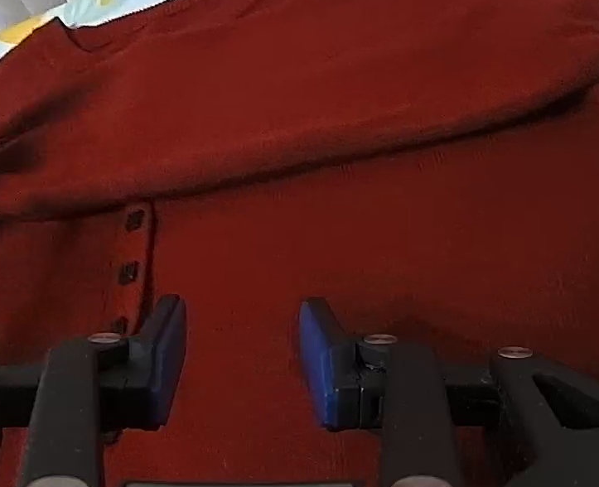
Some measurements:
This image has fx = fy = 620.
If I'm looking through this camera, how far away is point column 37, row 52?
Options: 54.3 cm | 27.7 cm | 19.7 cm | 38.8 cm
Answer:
38.8 cm
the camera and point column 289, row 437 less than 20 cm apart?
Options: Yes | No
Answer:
Yes
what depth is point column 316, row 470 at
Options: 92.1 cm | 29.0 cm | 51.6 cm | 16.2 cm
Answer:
16.2 cm
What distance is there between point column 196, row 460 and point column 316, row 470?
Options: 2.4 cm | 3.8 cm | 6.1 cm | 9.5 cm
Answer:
3.8 cm
